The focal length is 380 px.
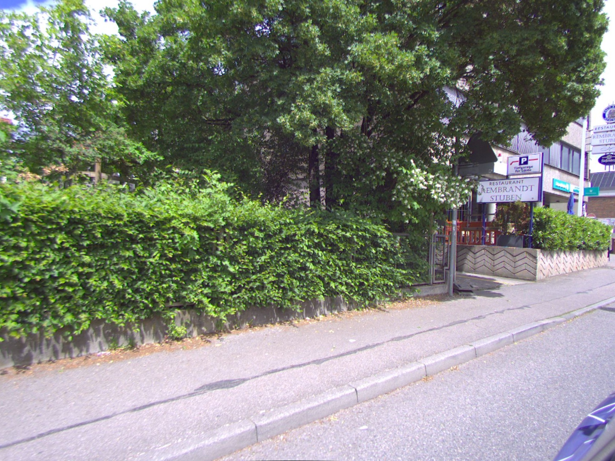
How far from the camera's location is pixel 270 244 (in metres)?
5.16

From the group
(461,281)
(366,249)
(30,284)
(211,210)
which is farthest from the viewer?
(461,281)

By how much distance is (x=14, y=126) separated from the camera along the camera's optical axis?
18.0ft

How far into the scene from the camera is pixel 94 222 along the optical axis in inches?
150

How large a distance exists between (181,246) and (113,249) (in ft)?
2.31

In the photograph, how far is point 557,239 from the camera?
11295 millimetres

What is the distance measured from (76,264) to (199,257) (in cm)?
130

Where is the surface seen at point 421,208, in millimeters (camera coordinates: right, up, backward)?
(2048, 385, -6966)

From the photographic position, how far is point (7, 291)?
3.29 meters

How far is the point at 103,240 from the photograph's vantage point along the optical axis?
12.6ft

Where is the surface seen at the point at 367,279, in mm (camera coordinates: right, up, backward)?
(988, -783, -6354)

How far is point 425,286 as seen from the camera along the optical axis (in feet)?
24.1

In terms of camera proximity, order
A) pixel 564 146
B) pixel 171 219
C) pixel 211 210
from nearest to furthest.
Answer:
pixel 171 219, pixel 211 210, pixel 564 146

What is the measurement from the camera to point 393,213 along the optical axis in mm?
7063

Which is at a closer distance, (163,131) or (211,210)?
(211,210)

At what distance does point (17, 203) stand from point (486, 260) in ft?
39.4

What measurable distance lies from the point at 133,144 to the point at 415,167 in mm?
4883

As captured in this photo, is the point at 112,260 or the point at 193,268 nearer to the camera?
the point at 112,260

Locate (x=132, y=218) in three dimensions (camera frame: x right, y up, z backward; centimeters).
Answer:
(-188, 13, -403)

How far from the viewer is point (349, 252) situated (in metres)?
6.06

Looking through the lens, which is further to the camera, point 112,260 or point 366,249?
point 366,249

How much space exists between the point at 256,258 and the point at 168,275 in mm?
1129

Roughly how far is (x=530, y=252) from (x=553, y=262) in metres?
0.99
